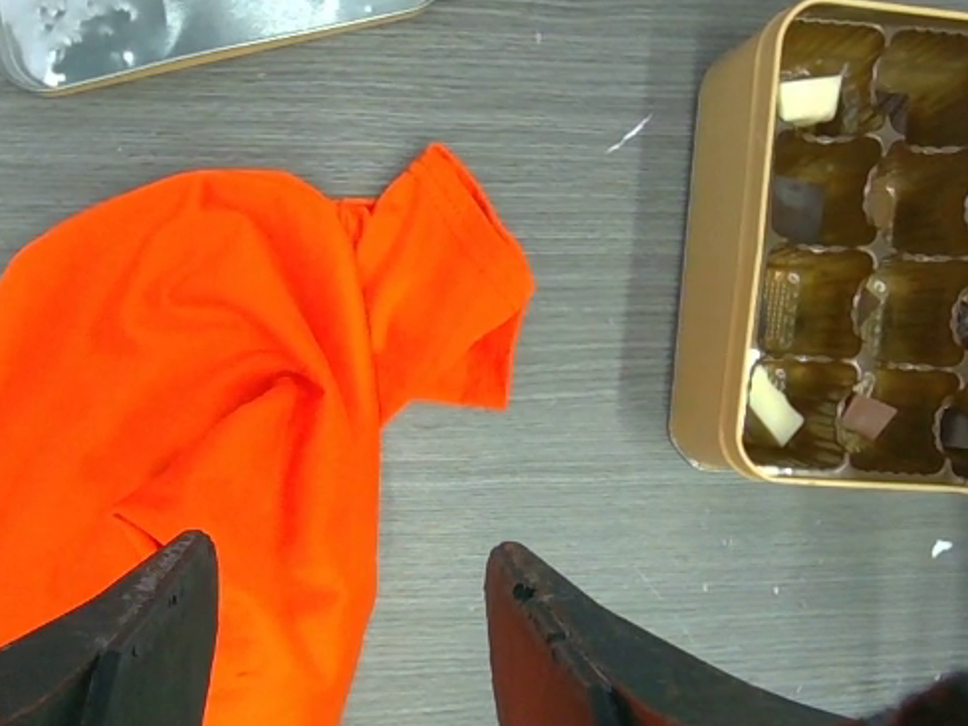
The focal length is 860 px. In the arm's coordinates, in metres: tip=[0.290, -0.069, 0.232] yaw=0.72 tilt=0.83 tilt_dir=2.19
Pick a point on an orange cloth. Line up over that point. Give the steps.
Orange cloth: at (207, 336)
Going straight down, the gripper lands at: (306, 477)
Offset right in the image ≈ -0.038 m
Offset up in the image ≈ 0.055 m
Image right, in the arm's axes = (cos(yaw), sin(yaw)) = (cos(0.72), sin(0.72)) = (0.752, 0.659)
Image up, in the arm's axes = (-sin(yaw), cos(yaw)) = (-0.659, 0.752)
Move = offset right × image right + offset up × image up = -0.038 × (0.752, 0.659) + 0.055 × (-0.659, 0.752) = (-0.065, 0.016) m
Goal = tip + move = (0.290, -0.069) + (-0.065, 0.016) = (0.225, -0.053) m
Distance to move = √((-0.065)² + 0.016²) = 0.067 m
Already lined up (within 0.02 m)? 0.067 ≥ 0.02, so no
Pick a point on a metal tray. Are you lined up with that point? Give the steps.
Metal tray: at (86, 26)
Going straight down, the gripper lands at: (306, 477)
Offset right in the image ≈ -0.085 m
Offset up in the image ≈ 0.179 m
Image right, in the arm's axes = (cos(yaw), sin(yaw)) = (cos(0.72), sin(0.72)) = (0.752, 0.659)
Image up, in the arm's axes = (-sin(yaw), cos(yaw)) = (-0.659, 0.752)
Move = offset right × image right + offset up × image up = -0.085 × (0.752, 0.659) + 0.179 × (-0.659, 0.752) = (-0.182, 0.079) m
Goal = tip + move = (0.290, -0.069) + (-0.182, 0.079) = (0.108, 0.010) m
Distance to move = √((-0.182)² + 0.079²) = 0.198 m
Lined up (within 0.02 m)? 0.198 ≥ 0.02, so no
